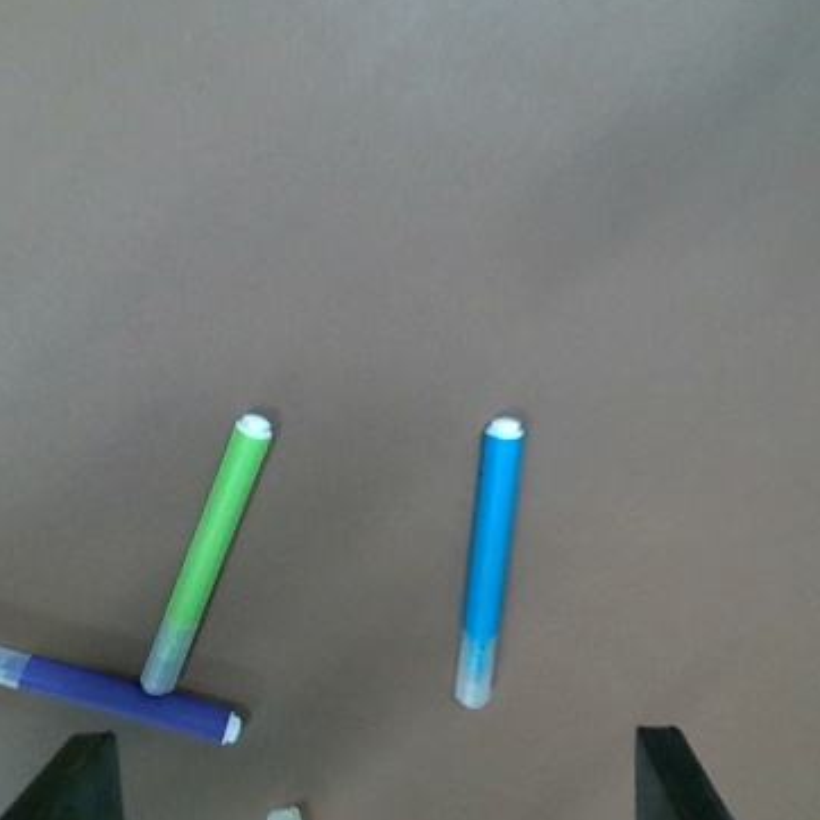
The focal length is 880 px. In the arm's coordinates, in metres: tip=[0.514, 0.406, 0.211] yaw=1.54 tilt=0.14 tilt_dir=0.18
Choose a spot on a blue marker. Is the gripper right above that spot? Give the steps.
Blue marker: pixel (499, 488)
Spot straight below the gripper: (389, 436)
Offset right in the image ≈ 0.046 m
Offset up in the image ≈ -0.020 m
Image right, in the arm's axes = (cos(yaw), sin(yaw)) = (cos(1.54), sin(1.54)) = (0.031, 1.000)
Image up, in the arm's axes = (-sin(yaw), cos(yaw)) = (-1.000, 0.031)
Move = offset right × image right + offset up × image up = 0.046 × (0.031, 1.000) + (-0.020) × (-1.000, 0.031) = (0.021, 0.045) m
Goal = tip + move = (0.514, 0.406) + (0.021, 0.045) = (0.535, 0.451) m
Distance to move = √(0.021² + 0.045²) = 0.050 m
Lined up (within 0.02 m)? 0.050 ≥ 0.02, so no
